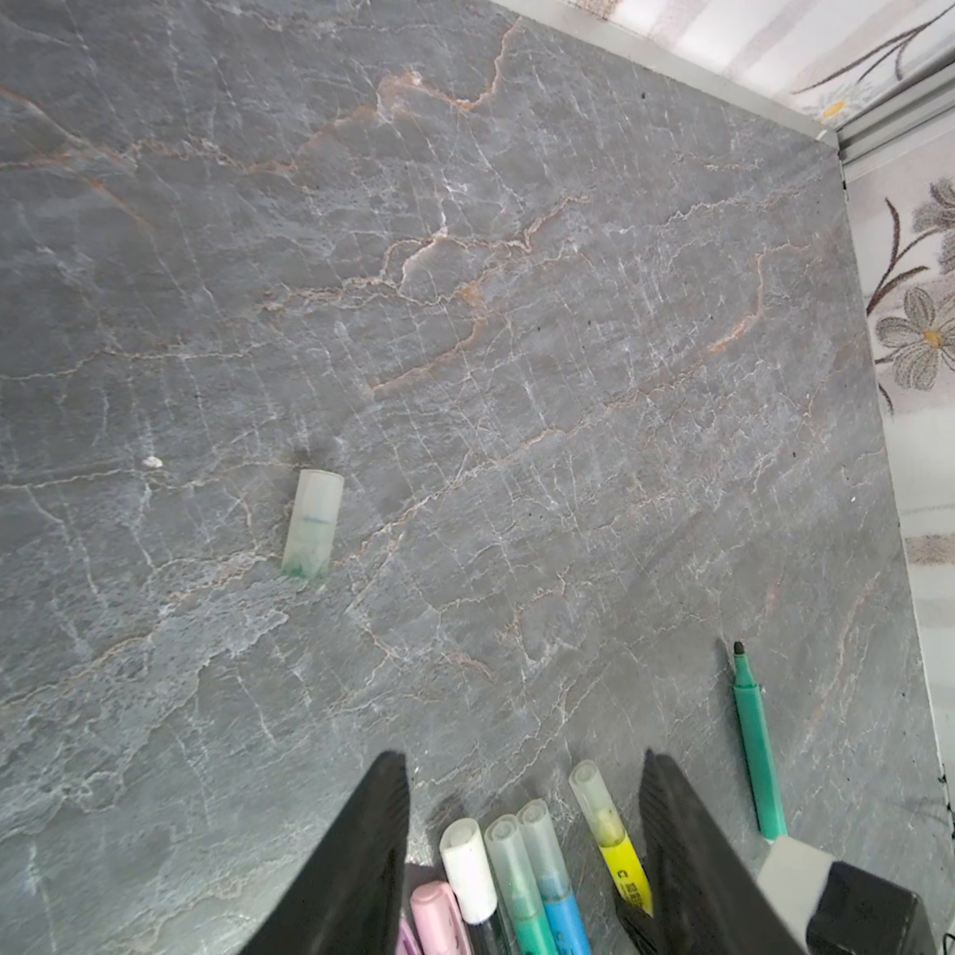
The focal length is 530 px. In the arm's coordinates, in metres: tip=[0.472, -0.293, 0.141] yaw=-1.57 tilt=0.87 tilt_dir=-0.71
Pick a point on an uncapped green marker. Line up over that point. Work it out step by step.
Uncapped green marker: pixel (759, 745)
Where the gripper would land: (523, 780)
Offset right in the picture: about 0.266 m
Offset up in the picture: about -0.070 m, ignoring height (the point only appears above the landing spot because of the viewpoint)
Picture right, in the arm's axes = (cos(yaw), sin(yaw)) = (cos(-1.57), sin(-1.57)) = (0.001, -1.000)
Picture up, in the arm's axes = (-sin(yaw), cos(yaw)) = (1.000, 0.001)
Move = offset right * picture right + offset up * picture up = 0.266 * (0.001, -1.000) + (-0.070) * (1.000, 0.001) = (-0.070, -0.266) m
Goal = tip + move = (0.472, -0.293) + (-0.070, -0.266) = (0.402, -0.559) m
Distance to move = sqrt((-0.070)^2 + (-0.266)^2) = 0.275 m
Lined up before the move (within 0.02 m)? 0.275 >= 0.02, so no
